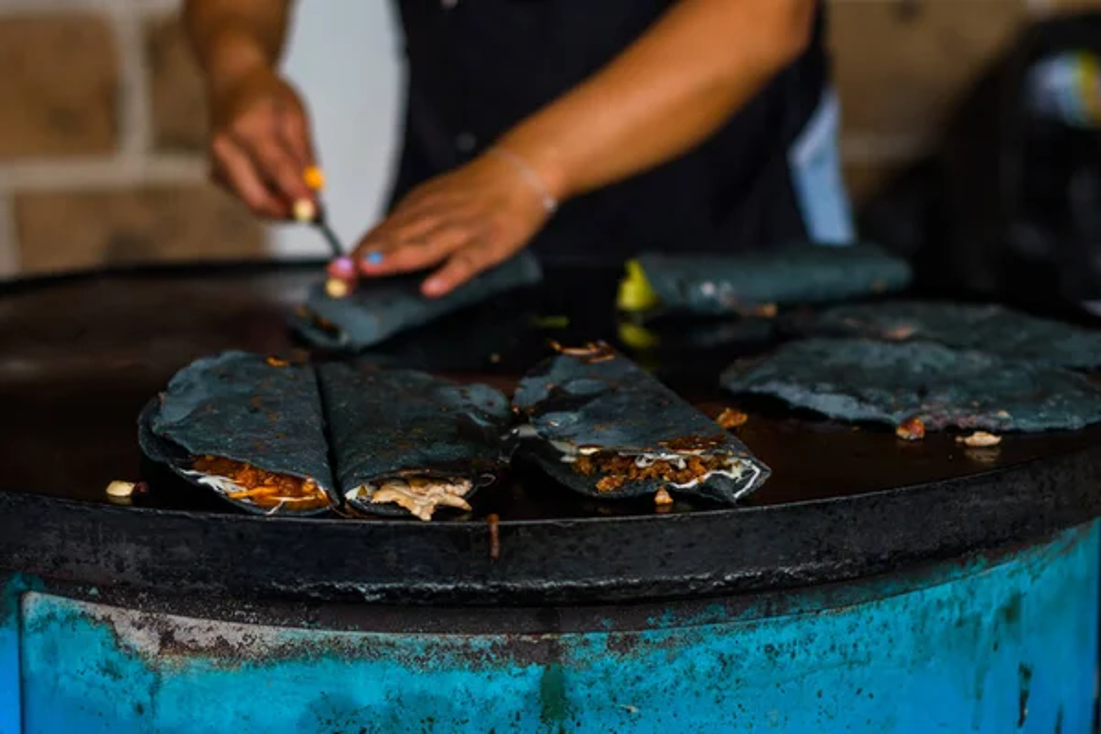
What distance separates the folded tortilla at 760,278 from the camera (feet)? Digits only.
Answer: 5.3
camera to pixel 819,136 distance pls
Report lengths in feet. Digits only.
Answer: 6.6
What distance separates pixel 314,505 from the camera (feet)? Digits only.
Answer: 3.9
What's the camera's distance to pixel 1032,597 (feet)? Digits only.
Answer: 4.3
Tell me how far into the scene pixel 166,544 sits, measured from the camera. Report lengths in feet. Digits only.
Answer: 3.9
